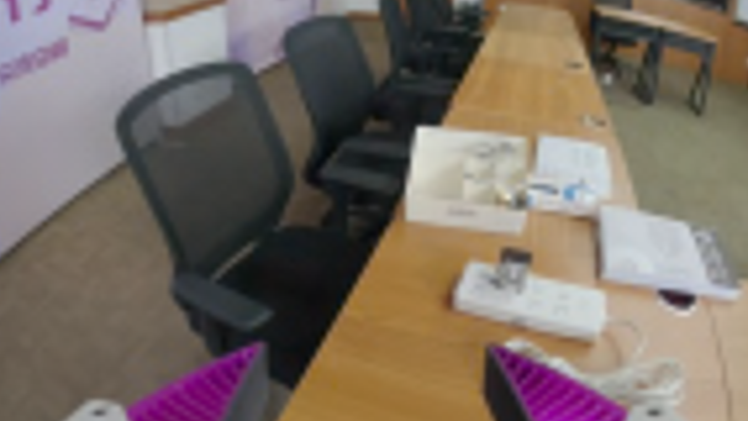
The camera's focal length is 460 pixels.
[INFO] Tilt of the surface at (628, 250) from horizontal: 1°
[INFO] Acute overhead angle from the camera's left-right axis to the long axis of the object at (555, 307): 20°
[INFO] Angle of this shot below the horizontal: 34°
